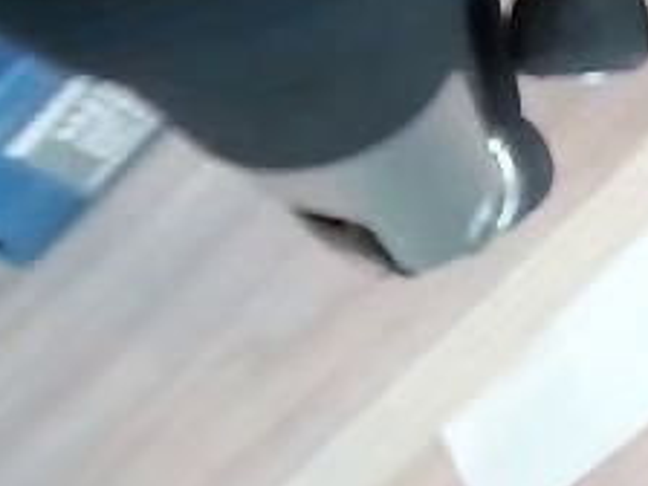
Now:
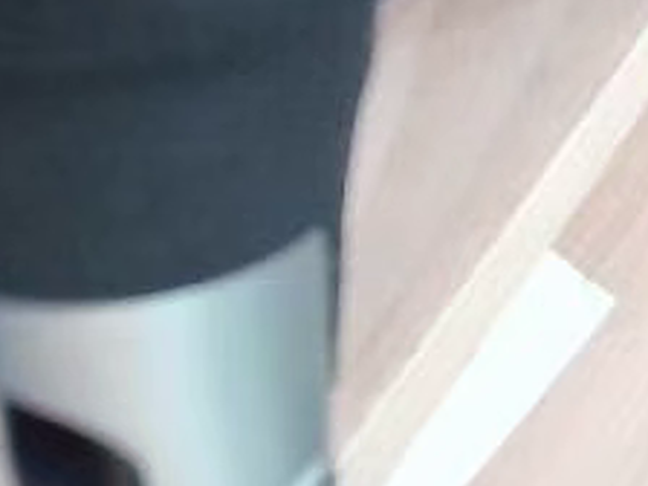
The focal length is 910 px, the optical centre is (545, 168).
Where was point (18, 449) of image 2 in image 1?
on the gripper
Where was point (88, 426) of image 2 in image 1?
moved
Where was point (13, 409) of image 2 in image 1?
on the gripper
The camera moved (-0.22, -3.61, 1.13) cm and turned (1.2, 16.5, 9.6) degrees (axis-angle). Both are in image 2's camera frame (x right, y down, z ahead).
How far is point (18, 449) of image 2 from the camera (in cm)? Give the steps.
Same point in image 1: it moves with the camera, so can't triangulate
Estimated depth ≈ 6.8 cm
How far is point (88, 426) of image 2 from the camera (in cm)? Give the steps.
Same point in image 1: it moved, so can't triangulate
Estimated depth ≈ 6.4 cm
